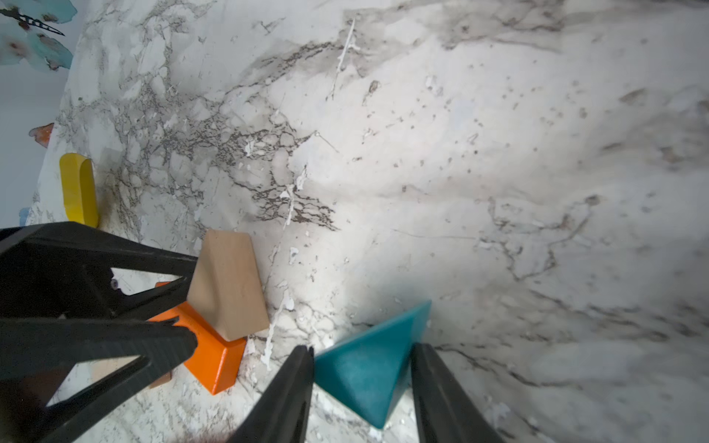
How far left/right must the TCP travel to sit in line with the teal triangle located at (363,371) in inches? 0.1in right.
